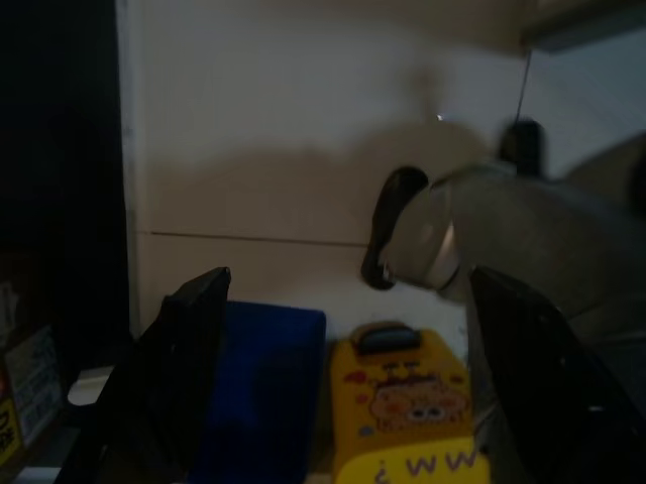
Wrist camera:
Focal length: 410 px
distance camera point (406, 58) 55 cm
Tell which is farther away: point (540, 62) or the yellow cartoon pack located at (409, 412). point (540, 62)
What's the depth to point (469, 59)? 55 cm
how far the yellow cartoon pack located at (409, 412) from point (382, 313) 19 cm
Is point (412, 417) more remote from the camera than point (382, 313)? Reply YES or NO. NO
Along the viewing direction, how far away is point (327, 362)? 64 cm
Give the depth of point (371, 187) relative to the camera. 59 cm
